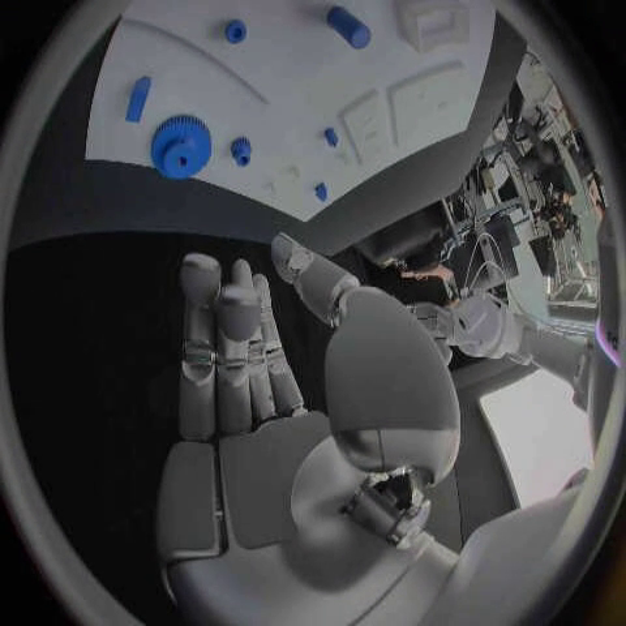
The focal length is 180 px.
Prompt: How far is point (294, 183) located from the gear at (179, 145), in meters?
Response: 0.183 m

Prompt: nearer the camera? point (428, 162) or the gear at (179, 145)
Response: The gear at (179, 145)

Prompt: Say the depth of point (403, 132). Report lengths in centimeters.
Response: 18.9 cm

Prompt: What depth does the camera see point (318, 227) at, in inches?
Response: 19.0 in

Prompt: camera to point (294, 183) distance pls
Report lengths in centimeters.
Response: 25.3 cm

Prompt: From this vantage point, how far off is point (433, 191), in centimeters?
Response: 44.0 cm

